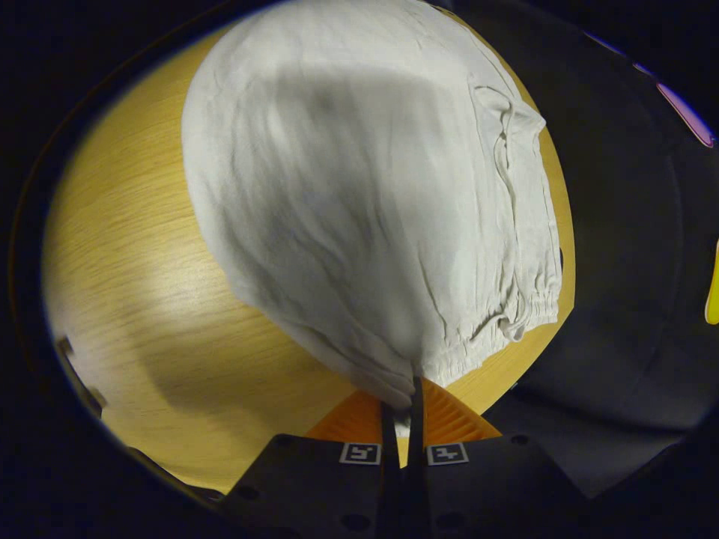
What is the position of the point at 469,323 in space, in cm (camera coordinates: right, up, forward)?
(7.2, -4.1, 14.3)

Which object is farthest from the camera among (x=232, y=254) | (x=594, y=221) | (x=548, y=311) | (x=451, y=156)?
(x=594, y=221)

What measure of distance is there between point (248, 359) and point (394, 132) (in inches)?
6.17

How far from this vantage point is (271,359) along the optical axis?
4.03 inches

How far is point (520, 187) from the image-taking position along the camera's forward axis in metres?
0.181

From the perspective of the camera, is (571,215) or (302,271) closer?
(302,271)

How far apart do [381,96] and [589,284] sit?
1.722 ft

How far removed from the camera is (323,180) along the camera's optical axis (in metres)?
0.103

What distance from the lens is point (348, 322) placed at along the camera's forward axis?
11.0 cm

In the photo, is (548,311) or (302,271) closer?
(302,271)

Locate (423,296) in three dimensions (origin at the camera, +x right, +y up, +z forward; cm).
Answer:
(3.5, -1.7, 12.7)

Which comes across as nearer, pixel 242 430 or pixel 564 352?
pixel 242 430

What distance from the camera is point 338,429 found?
7.5 centimetres

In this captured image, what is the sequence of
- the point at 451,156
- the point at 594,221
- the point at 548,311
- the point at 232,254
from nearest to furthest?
the point at 232,254, the point at 451,156, the point at 548,311, the point at 594,221

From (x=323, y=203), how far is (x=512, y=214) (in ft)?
0.537

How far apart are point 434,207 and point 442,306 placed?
0.066 m

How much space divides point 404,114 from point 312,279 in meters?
0.126

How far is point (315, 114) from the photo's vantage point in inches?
3.84

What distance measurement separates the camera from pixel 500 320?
0.505ft

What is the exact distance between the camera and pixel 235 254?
91 millimetres

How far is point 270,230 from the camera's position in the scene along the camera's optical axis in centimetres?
9.6

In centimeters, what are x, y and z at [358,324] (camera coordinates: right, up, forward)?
(-0.1, -3.0, 11.2)
